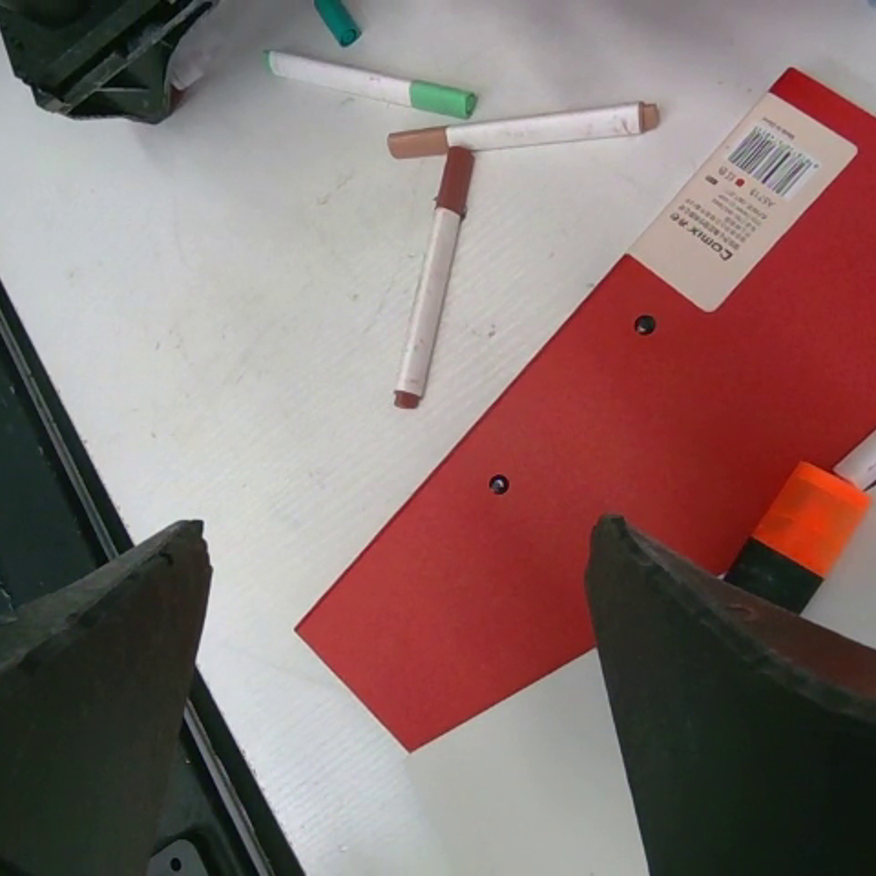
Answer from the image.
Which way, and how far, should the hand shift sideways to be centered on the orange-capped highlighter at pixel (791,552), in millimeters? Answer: right: 135
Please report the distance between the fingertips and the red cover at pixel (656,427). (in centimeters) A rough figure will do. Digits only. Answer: 19
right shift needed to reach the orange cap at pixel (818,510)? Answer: yes
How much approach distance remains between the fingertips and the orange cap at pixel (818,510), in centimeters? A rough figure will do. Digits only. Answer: 7
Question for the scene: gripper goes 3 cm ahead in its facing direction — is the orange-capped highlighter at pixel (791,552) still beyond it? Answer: yes
